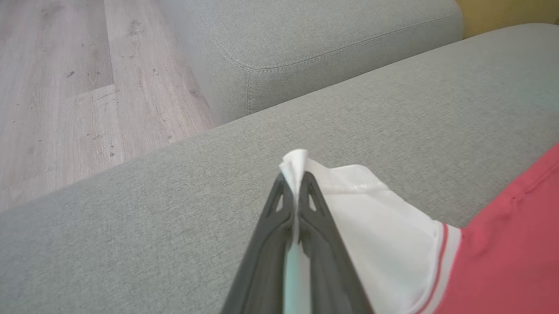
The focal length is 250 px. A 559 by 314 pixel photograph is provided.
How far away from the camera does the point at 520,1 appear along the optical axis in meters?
0.470

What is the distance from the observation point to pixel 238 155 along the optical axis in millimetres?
246

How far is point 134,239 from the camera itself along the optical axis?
196 millimetres

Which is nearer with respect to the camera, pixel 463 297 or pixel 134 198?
pixel 463 297

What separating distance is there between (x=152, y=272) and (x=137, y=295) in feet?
0.056

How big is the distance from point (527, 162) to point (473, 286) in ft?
0.462

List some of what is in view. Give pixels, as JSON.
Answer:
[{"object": "white sleeve", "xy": [375, 229]}]

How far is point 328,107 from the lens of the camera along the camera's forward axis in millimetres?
284

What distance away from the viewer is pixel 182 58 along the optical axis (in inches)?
38.73

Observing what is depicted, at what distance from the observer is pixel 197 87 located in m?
0.877

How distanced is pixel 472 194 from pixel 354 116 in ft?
0.428

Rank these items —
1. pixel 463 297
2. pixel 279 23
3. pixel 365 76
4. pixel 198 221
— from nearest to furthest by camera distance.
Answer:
1. pixel 463 297
2. pixel 198 221
3. pixel 365 76
4. pixel 279 23

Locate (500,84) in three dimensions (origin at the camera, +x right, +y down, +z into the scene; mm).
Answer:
(271, -89, 281)

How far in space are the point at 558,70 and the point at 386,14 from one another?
27.7 centimetres

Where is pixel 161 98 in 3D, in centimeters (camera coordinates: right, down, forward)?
(-39.3, -19.5, 85.4)

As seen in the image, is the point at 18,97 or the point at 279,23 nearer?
the point at 279,23

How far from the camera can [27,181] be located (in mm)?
688

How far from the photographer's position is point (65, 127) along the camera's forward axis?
31.36 inches
